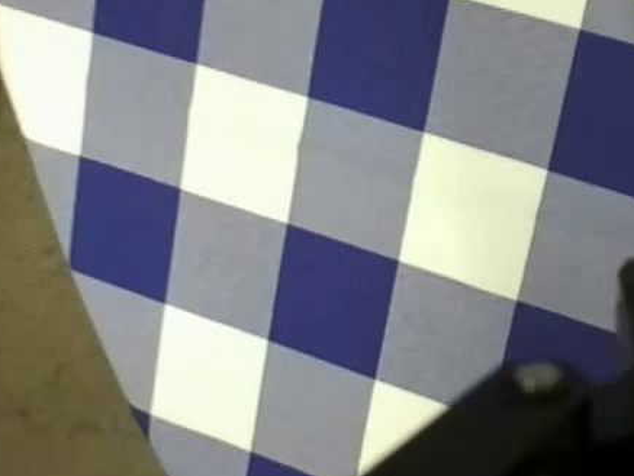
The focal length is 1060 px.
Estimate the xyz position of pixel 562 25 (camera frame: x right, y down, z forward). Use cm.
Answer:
(6.9, -6.1, 29.7)

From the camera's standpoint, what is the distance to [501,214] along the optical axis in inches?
12.72

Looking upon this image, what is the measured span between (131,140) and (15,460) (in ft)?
4.33

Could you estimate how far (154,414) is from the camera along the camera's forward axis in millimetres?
416

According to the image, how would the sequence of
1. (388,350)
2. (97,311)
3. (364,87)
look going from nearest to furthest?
(364,87) → (388,350) → (97,311)

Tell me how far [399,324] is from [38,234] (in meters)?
1.19

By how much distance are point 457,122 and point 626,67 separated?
5.6cm

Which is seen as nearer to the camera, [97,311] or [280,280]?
[280,280]

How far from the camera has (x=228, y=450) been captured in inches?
15.90

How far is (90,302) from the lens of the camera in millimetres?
416

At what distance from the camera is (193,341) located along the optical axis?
1.304ft

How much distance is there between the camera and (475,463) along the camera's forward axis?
0.10 meters

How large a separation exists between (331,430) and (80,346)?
1165 millimetres

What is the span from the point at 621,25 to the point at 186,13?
0.14m

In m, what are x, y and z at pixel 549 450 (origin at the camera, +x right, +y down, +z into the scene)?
(0.023, 0.022, 0.107)

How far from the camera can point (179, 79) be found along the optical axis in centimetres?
36.9

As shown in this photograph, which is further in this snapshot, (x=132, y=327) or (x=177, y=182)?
(x=132, y=327)

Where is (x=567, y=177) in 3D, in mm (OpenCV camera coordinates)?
(74, -18, 309)

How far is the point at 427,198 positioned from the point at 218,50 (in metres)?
0.09

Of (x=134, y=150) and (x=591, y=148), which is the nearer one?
(x=591, y=148)

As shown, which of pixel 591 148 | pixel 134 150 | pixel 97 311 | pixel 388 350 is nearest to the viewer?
pixel 591 148

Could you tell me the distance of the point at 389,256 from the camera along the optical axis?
347 millimetres

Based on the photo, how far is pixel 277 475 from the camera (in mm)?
396
